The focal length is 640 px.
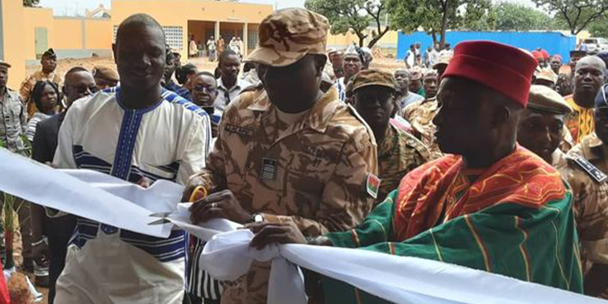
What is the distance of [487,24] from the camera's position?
1008 inches

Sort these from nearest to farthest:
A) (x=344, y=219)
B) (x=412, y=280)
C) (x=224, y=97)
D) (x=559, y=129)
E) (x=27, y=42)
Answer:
(x=412, y=280) → (x=344, y=219) → (x=559, y=129) → (x=224, y=97) → (x=27, y=42)

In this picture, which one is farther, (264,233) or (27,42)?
(27,42)

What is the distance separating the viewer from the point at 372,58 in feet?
35.5

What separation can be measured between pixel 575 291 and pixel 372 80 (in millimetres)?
2231

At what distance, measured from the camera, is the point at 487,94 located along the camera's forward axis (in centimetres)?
200

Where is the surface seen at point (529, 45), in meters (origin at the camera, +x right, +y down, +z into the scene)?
(14.06, -6.61, 40.12)

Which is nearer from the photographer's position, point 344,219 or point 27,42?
point 344,219

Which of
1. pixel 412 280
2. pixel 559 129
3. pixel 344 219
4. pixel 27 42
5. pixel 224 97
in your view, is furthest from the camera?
pixel 27 42

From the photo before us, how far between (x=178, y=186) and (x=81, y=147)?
653 mm

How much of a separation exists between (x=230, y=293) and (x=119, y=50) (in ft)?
4.09

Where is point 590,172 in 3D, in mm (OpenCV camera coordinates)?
(1298, 93, 2918)

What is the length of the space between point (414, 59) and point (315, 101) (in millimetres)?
22654

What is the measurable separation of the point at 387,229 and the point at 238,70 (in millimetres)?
5486

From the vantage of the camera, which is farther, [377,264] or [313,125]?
[313,125]

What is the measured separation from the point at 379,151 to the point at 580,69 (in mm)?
3138

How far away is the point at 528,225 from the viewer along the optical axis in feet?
6.07

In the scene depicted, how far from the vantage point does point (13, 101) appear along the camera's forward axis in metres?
6.98

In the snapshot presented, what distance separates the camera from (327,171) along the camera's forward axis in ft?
8.36

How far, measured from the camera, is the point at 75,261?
3.09 meters

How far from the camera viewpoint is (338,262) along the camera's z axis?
2113mm

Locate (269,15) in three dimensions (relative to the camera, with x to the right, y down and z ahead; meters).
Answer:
(-0.14, -0.56, 2.65)

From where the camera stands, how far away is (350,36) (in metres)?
50.4
